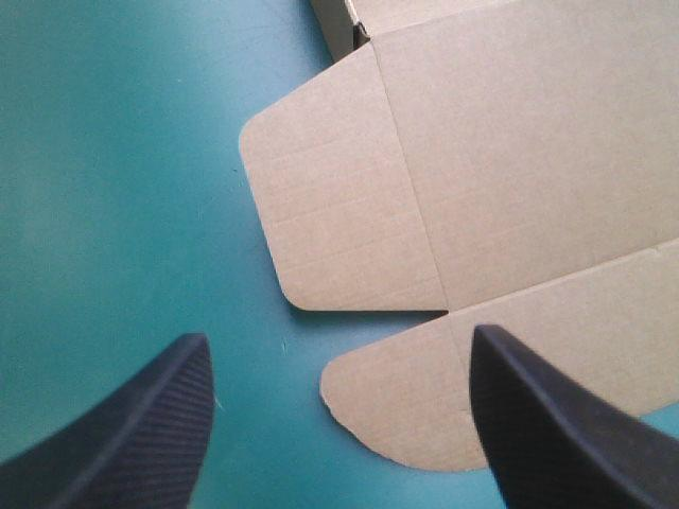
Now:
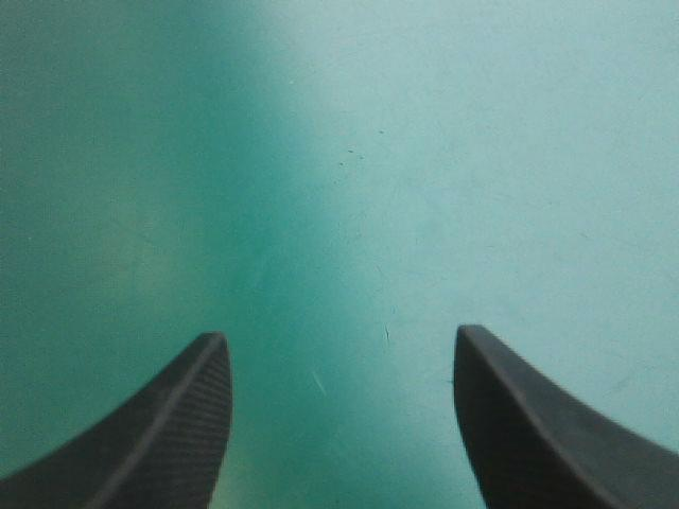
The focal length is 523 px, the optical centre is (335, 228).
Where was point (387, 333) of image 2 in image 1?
[285, 342]
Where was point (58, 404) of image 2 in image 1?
out of view
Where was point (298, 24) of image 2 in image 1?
[188, 14]
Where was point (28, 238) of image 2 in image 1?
out of view
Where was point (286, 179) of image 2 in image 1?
[181, 186]
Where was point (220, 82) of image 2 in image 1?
[104, 77]
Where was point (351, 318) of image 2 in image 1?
[250, 329]
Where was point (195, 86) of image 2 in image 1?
[76, 81]
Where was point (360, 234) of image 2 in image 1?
[257, 243]
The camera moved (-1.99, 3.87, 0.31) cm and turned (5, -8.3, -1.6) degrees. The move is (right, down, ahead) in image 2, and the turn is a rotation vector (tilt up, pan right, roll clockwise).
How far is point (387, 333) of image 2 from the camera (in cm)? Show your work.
Match in image 1: (285, 342)
Lens distortion: small
With the camera's turn undone = (285, 342) rotated by (-5, 8.3, 1.6) degrees = (357, 390)
Disparity in y = 390 - 333 = 57 px
Pixels from centre = 390 - 228 = 162 px
Depth = (focal length × move down - pixels from centre × move ahead) / disparity = (523 × 3.87 - 162 × 0.31) / 57 = (2024.01 - 50.22) / 57 = 1973.79 / 57 = 34.6 cm
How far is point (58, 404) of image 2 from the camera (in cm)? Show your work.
Match in image 1: out of view, so can't triangulate
Depth by eye ≈ 35.8 cm
